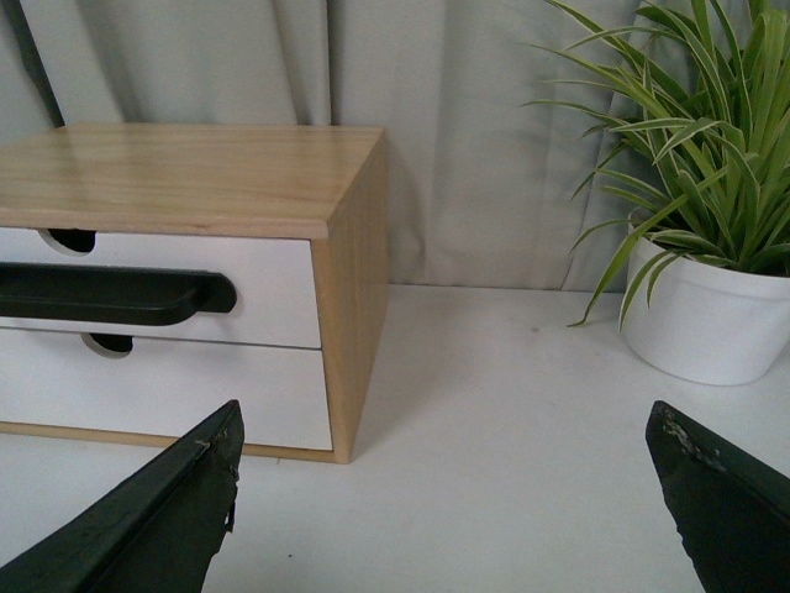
Q1. Say whether the handle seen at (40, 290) is less than 70 cm from the pincer tips.
1) Yes
2) No
A1. 1

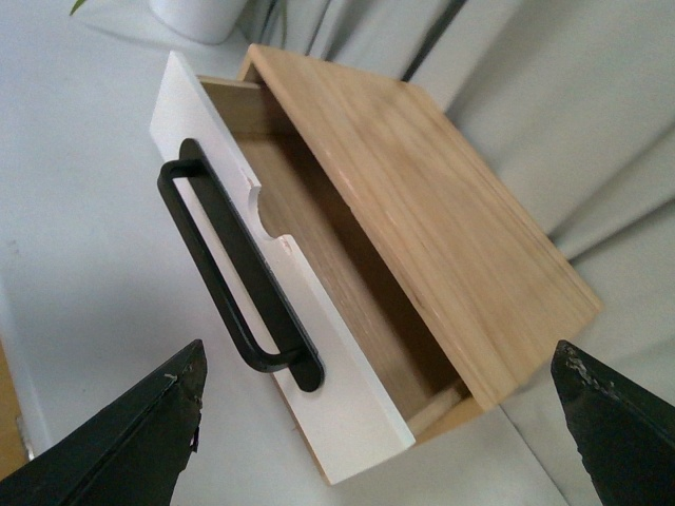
Q2. Say whether the handle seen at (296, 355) is less than 26 cm from the pincer tips.
1) No
2) Yes
A2. 2

